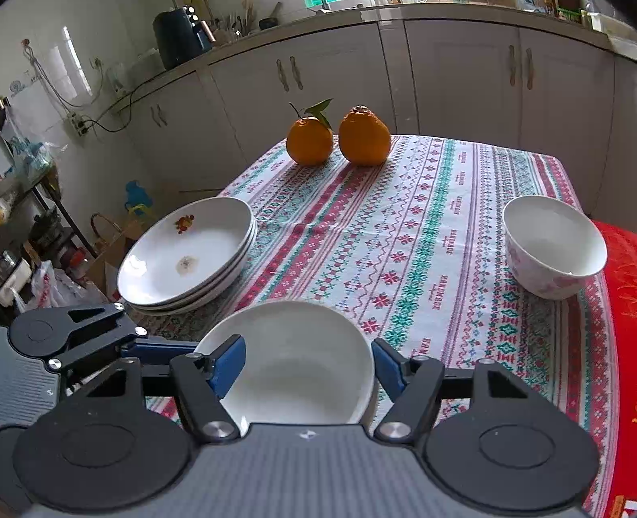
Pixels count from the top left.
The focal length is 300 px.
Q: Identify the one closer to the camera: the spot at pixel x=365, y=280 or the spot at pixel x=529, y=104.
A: the spot at pixel x=365, y=280
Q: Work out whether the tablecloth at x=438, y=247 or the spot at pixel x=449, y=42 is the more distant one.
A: the spot at pixel x=449, y=42
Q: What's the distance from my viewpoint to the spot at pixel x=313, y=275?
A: 30.1 centimeters
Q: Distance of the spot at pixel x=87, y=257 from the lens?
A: 116.9 centimeters
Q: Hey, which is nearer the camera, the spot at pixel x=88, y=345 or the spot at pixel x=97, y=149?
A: the spot at pixel x=88, y=345
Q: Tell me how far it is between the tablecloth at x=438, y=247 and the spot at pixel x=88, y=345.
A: 30.7 centimeters
